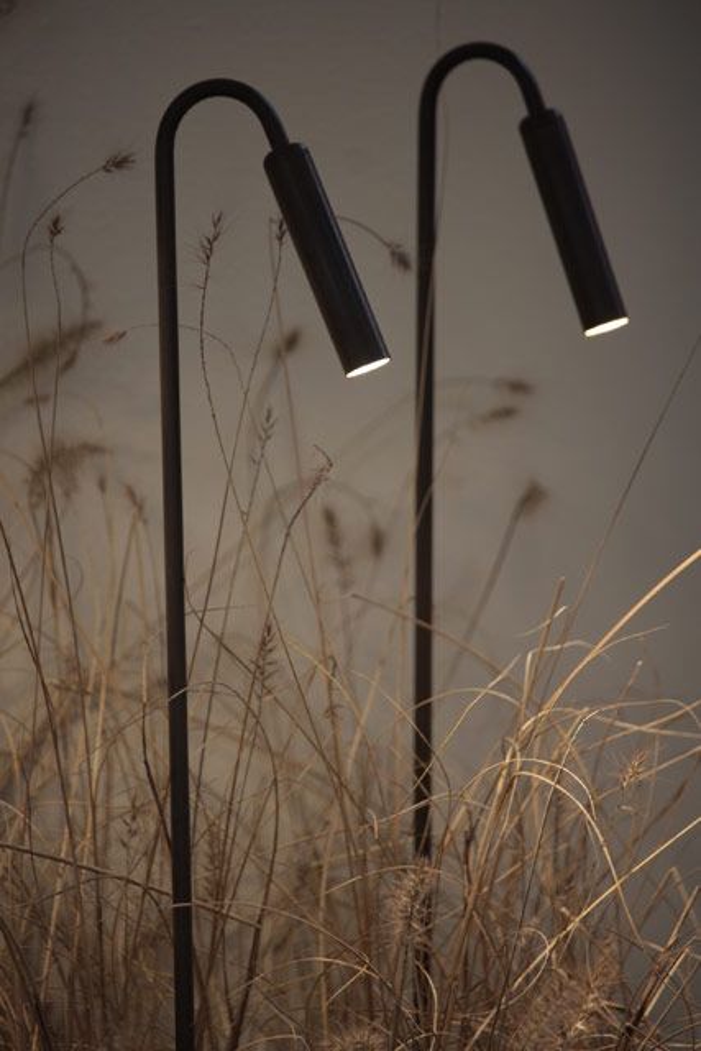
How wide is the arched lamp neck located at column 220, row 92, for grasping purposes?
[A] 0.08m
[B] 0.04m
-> A
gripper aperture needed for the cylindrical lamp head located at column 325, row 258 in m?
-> 0.03m
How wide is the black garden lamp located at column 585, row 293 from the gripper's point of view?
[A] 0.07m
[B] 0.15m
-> B
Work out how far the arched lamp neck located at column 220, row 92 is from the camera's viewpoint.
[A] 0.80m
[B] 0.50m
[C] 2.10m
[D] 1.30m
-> D
